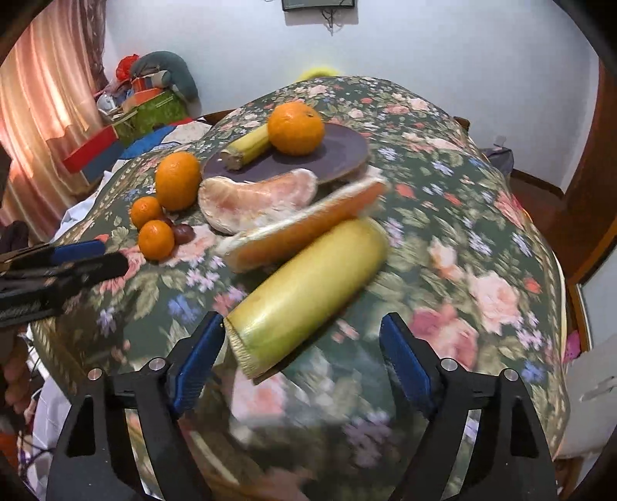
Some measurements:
Compute the depth of point column 230, row 198 in camera coordinates. Use cm. Answer: The range from the camera to point column 230, row 198 is 18.5cm.
Which of the two, point column 198, row 426 or point column 454, row 209, is further from the camera? Answer: When point column 198, row 426 and point column 454, row 209 are compared by camera distance, the farther is point column 454, row 209.
When you look at this picture and think about how far things are from the camera, which would you say is nearer, point column 122, row 271 or point column 366, row 73? Answer: Comparing point column 122, row 271 and point column 366, row 73, the smaller distance from the camera belongs to point column 122, row 271.
How far back from point column 339, row 237 is point column 196, row 91 along the optical axis in cm? Answer: From the camera, point column 196, row 91 is more distant than point column 339, row 237 by 112.3cm.
What is the distance between point column 122, row 271 and point column 339, row 237, measured point to point in cm? Answer: Point column 122, row 271 and point column 339, row 237 are 15.0cm apart.
Distance from point column 196, row 91 to point column 454, row 209 in cm? Answer: Straight-line distance, point column 454, row 209 to point column 196, row 91: 177.5cm.
